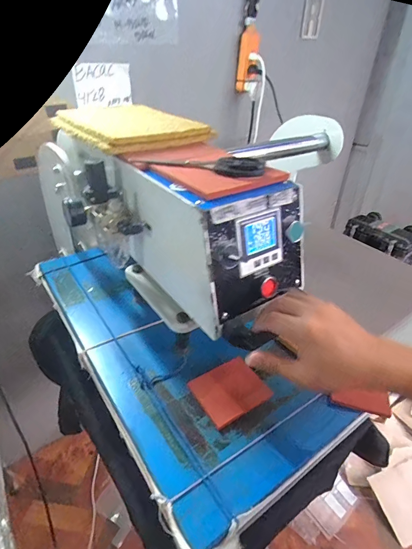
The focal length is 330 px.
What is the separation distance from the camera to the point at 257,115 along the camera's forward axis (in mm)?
1134

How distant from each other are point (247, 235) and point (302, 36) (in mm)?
1230

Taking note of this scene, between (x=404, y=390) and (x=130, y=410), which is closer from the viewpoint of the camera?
(x=404, y=390)

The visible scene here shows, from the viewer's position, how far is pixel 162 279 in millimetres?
492

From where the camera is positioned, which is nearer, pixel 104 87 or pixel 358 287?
pixel 104 87

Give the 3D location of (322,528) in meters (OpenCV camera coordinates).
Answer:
(0.423, 0.926, 1.205)

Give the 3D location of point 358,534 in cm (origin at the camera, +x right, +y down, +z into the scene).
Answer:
(55.1, 93.8, 119.6)

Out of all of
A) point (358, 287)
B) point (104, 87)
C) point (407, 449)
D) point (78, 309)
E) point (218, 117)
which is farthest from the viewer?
point (407, 449)

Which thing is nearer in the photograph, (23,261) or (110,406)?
(110,406)

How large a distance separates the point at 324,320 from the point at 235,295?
4.68 inches

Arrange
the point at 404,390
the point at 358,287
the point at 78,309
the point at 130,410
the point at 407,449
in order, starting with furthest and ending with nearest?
1. the point at 407,449
2. the point at 358,287
3. the point at 78,309
4. the point at 130,410
5. the point at 404,390

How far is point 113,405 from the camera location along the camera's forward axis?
17.71 inches

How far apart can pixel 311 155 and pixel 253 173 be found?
25.54 inches

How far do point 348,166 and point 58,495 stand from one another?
2119 millimetres

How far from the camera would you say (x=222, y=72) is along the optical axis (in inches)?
42.30

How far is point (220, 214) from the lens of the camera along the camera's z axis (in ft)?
1.175

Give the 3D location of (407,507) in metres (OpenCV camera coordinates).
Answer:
(0.760, 0.880, 1.249)

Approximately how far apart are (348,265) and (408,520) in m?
0.990

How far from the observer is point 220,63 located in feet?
3.476

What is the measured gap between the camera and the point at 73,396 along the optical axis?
627mm

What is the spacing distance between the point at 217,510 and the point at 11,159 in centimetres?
87.3

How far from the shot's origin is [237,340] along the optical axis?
0.403 meters

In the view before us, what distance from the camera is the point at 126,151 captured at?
1.599 ft
